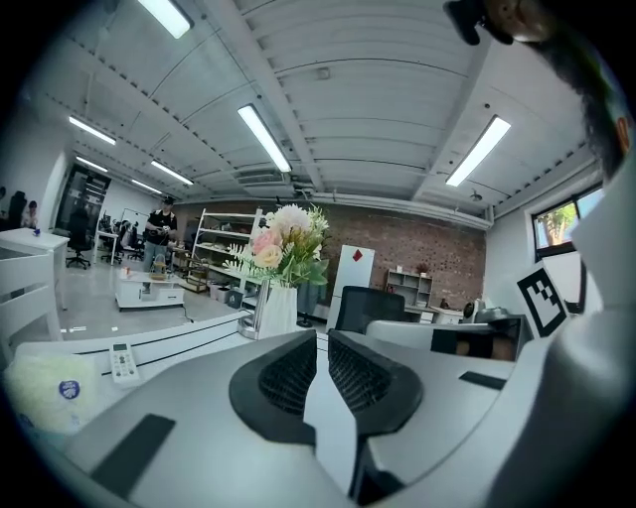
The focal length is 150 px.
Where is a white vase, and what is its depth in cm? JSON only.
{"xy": [281, 308], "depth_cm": 25.4}
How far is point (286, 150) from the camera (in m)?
2.17
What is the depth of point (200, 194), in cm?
400.1
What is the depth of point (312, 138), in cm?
184.7
